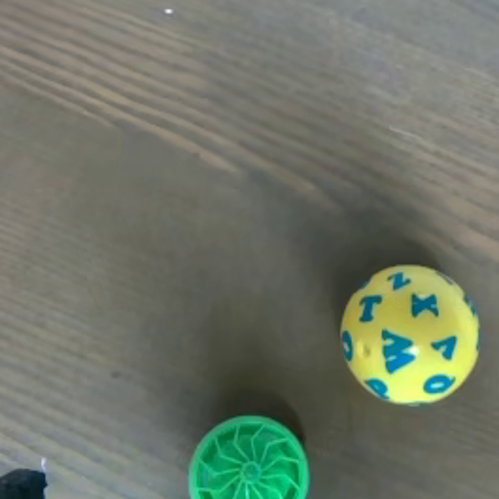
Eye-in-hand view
Is the yellow ball neither right of the centre nor in the exact middle of the photo?
(A) no
(B) yes
(A)

Should I tell a person facing the camera to turn to their left from the yellow ball to find the green ribbed disc?
(A) yes
(B) no
(B)

